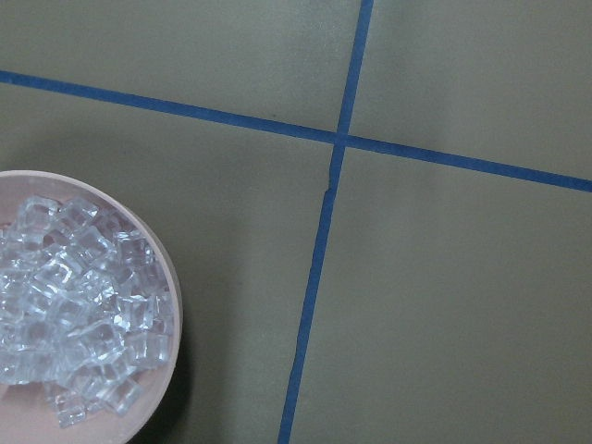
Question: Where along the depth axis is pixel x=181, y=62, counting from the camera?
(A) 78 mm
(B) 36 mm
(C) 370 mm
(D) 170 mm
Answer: (C) 370 mm

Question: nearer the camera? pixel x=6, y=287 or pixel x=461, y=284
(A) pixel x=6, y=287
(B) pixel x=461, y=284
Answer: (A) pixel x=6, y=287

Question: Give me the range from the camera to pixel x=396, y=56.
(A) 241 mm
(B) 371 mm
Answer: (B) 371 mm

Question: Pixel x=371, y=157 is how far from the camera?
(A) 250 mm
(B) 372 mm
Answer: (B) 372 mm

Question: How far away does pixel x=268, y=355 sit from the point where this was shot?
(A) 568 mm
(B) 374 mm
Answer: (B) 374 mm

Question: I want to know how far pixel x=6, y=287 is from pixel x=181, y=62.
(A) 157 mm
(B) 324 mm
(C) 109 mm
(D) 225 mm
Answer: (D) 225 mm

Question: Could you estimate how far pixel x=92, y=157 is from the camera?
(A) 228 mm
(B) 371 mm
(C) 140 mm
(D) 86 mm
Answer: (B) 371 mm

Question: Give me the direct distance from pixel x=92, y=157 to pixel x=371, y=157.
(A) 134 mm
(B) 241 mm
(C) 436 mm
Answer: (B) 241 mm

